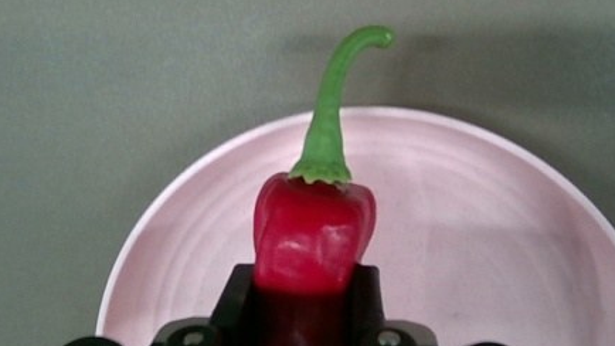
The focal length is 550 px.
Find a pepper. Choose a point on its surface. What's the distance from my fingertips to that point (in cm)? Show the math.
Where the fingertips would meet: pixel (304, 318), depth ~ 16.4 cm
Pepper: pixel (313, 221), depth ~ 13.5 cm
Forward = object depth - fingertip depth = 13.5 - 16.4 = -2.9 cm
Right of the fingertips ~ 0.4 cm
Down from the fingertips ~ -3.5 cm
Distance = sqrt(forward**2 + right**2 + down**2) = sqrt((-2.9)**2 + 0.4**2 + (-3.5)**2) = 4.6 cm
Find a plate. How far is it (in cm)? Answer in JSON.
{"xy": [491, 250], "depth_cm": 19.7}
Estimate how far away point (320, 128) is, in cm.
15.3
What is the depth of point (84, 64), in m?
0.21
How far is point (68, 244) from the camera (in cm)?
22.1
